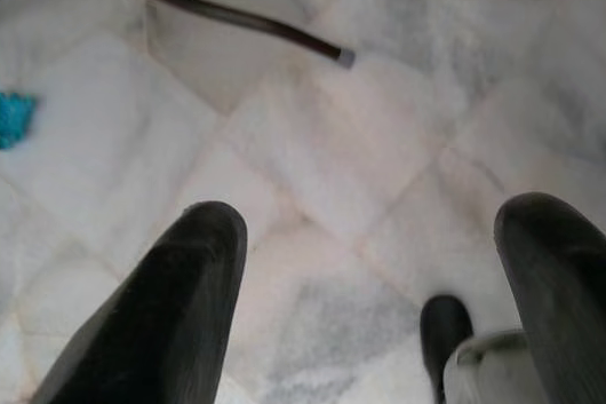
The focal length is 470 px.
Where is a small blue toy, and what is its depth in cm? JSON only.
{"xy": [13, 113], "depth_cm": 69.5}
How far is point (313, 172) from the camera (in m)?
0.660
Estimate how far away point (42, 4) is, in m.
0.742
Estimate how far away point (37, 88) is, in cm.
71.9
